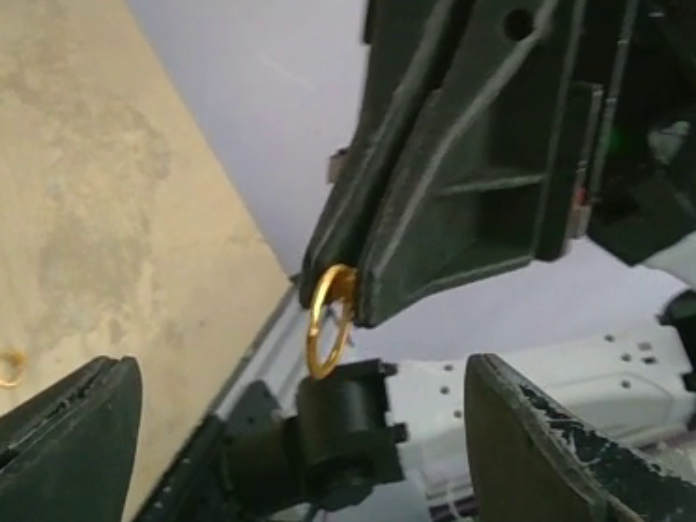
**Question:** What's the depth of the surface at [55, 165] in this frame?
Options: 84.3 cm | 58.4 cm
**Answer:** 58.4 cm

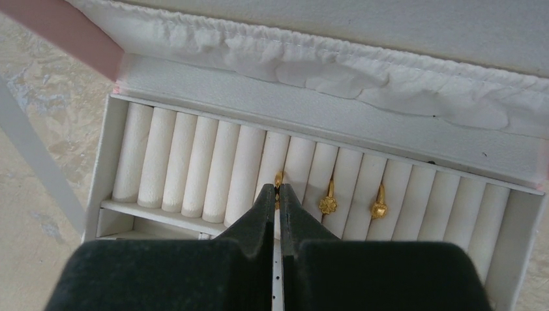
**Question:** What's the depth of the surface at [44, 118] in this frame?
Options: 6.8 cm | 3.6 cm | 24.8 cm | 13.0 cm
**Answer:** 24.8 cm

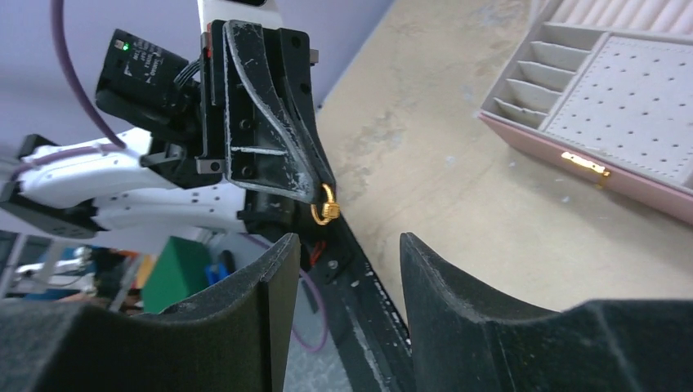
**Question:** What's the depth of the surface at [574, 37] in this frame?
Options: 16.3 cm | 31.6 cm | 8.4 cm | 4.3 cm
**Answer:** 31.6 cm

